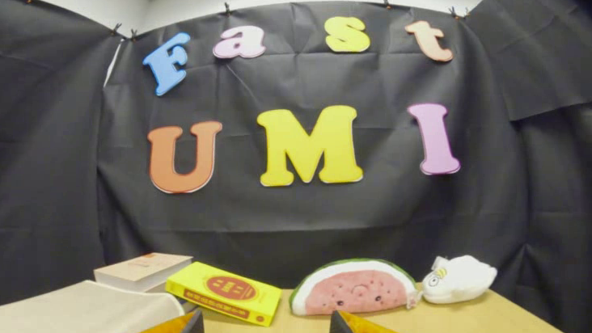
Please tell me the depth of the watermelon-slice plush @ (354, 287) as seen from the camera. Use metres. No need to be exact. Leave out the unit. 0.51
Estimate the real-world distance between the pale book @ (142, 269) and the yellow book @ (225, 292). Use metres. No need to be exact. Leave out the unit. 0.25
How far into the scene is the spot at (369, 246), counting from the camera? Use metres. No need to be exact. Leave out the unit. 0.83
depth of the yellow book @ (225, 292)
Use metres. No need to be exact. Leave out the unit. 0.51
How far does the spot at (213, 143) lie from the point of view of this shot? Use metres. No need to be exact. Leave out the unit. 0.97
